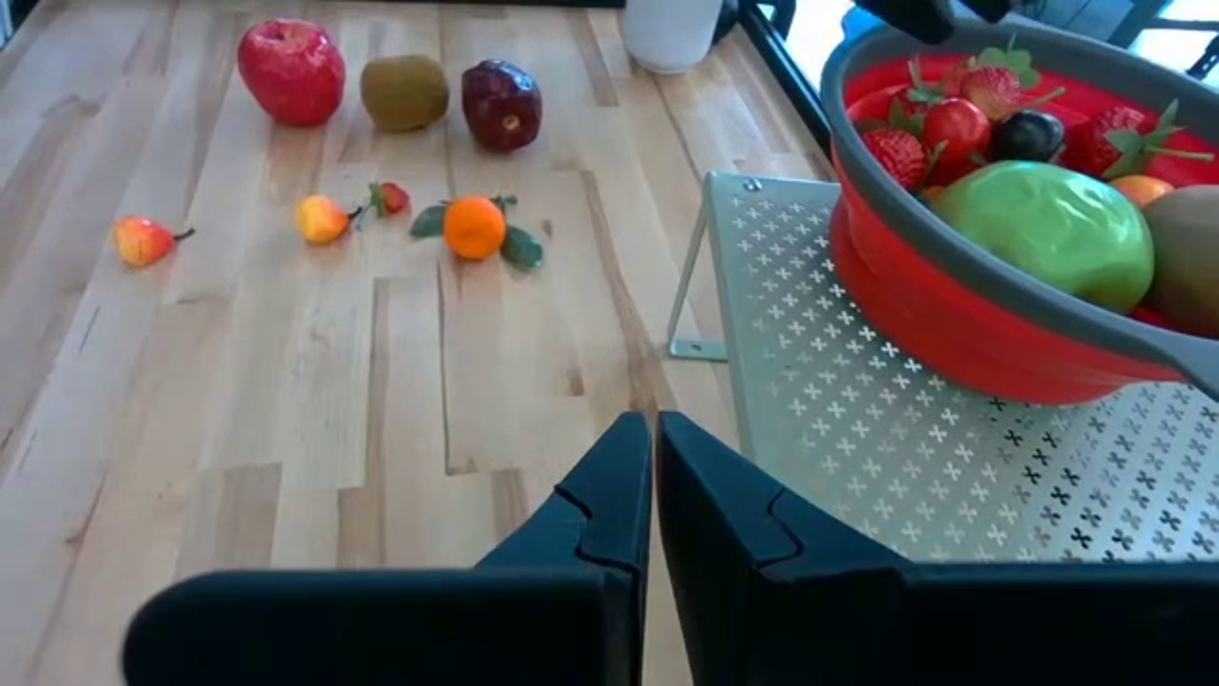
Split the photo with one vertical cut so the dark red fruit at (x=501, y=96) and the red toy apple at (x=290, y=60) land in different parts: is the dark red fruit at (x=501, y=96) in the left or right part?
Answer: right
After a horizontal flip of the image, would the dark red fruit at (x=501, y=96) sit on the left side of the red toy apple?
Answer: yes
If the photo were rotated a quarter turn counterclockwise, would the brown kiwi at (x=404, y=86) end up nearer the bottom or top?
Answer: bottom
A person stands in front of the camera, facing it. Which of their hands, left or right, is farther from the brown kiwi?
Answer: left
